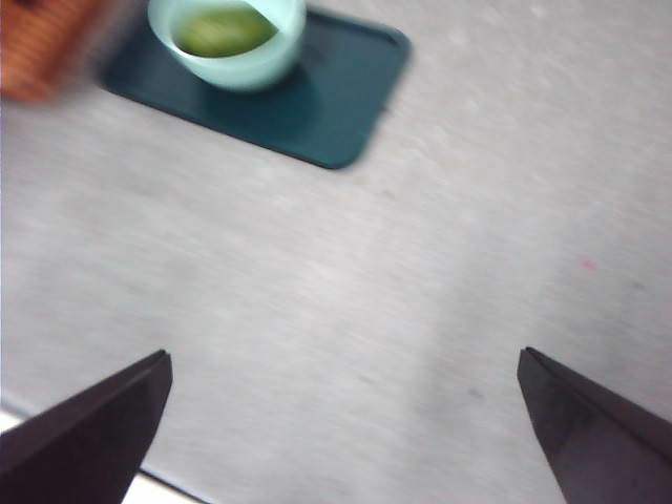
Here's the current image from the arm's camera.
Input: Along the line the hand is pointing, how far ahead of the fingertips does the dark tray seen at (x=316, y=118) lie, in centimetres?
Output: approx. 33.1 cm
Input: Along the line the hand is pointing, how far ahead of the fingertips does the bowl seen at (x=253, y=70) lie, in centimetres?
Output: approx. 32.1 cm
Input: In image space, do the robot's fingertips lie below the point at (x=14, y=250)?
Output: yes
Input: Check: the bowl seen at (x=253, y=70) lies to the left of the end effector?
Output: yes
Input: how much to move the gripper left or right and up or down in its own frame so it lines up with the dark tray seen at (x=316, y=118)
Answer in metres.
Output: left 0.025 m, then up 0.030 m
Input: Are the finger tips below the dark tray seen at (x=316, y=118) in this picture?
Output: yes
